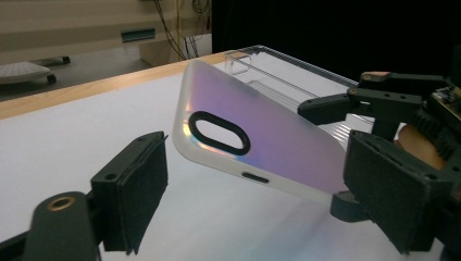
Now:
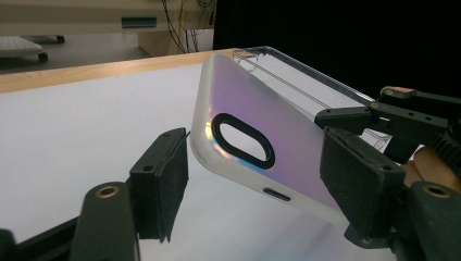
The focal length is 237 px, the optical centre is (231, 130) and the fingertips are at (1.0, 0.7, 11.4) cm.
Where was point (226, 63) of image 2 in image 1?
[203, 66]
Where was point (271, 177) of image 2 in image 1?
[247, 162]
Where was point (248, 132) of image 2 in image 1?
[224, 125]
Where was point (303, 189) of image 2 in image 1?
[280, 171]
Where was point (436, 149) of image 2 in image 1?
[414, 125]
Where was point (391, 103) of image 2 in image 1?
[369, 87]
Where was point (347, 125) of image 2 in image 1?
[329, 113]
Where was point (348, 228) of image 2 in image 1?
[332, 203]
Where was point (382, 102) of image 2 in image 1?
[360, 87]
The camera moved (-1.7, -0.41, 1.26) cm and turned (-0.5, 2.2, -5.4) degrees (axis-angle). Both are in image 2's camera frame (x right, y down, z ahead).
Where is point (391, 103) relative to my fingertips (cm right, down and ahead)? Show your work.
Same point in image 1: (369, 87)
Lens distortion: small
Corrected for the turn = (369, 87) rotated by (0.5, -2.2, 5.4) degrees = (361, 98)
Shift in x = 361 - 391 = -30 px
Pixels from centre = 361 - 231 = 130 px
Depth = (focal length * move right - pixels from centre * move ahead) / shift = (237 * (-1.7) - 130 * 1.26) / (-30) = (-402.9 - 163.8) / (-30) = -566.7 / (-30) = 18.9 cm
Right of the camera: about 13.0 cm
Down from the camera: about -2.1 cm
From the fingertips = (right, down, depth) - fingertips = (13.0, -2.1, 18.9) - (1.0, 0.7, 11.4) = (12.0, -2.8, 7.5) cm
Would the fingertips close on that exact spot? no
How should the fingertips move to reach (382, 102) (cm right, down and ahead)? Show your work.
Same point in image 1: (360, 87)
Lens distortion: small
Corrected for the turn = (360, 87) rotated by (0.5, -2.2, 5.4) degrees = (352, 97)
Shift in x = 352 - 382 = -30 px
Pixels from centre = 352 - 231 = 121 px
Depth = (focal length * move right - pixels from centre * move ahead) / shift = (237 * (-1.7) - 121 * 1.26) / (-30) = (-402.9 - 152.46) / (-30) = -555.36 / (-30) = 18.5 cm
Right of the camera = (x - centre x) * depth / focal length = (382 - 231) * 18.5 / 237 = 11.8 cm
Down from the camera = (y - centre y) * depth / focal length = (102 - 130) * 18.5 / 237 = -2.2 cm
From the fingertips = (right, down, depth) - fingertips = (11.8, -2.2, 18.5) - (1.0, 0.7, 11.4) = (10.8, -2.9, 7.1) cm
Would the fingertips close on that exact spot? no
